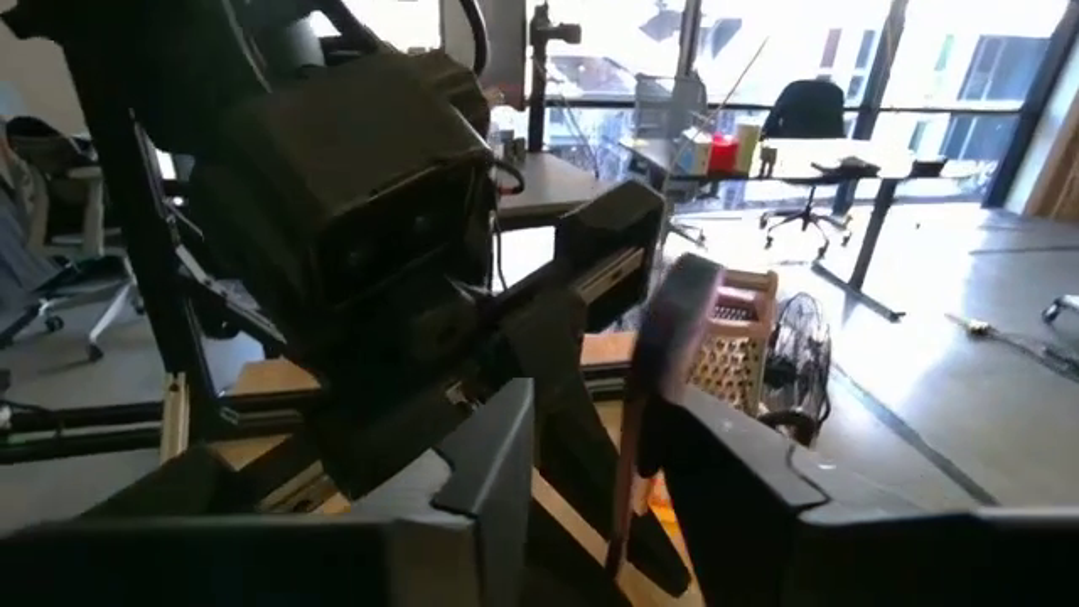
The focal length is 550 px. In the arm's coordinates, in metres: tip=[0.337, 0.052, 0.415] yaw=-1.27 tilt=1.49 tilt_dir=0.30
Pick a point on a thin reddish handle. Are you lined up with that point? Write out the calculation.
Thin reddish handle: at (624, 481)
Where the gripper would land if it went straight down: (591, 568)
Offset right in the picture: about 0.005 m
Offset up in the picture: about -0.005 m, after correcting for the viewing angle (in raw pixels, the point is above the landing spot)
Picture right, in the arm's axes = (cos(yaw), sin(yaw)) = (cos(-1.27), sin(-1.27)) = (0.296, -0.955)
Picture up, in the arm's axes = (-sin(yaw), cos(yaw)) = (0.955, 0.296)
Move = offset right * picture right + offset up * picture up = 0.005 * (0.296, -0.955) + (-0.005) * (0.955, 0.296) = (-0.003, -0.006) m
Goal = tip + move = (0.337, 0.052) + (-0.003, -0.006) = (0.334, 0.046) m
Distance to move = sqrt((-0.003)^2 + (-0.006)^2) = 0.007 m
Lined up (within 0.02 m)? 0.007 < 0.02, so yes
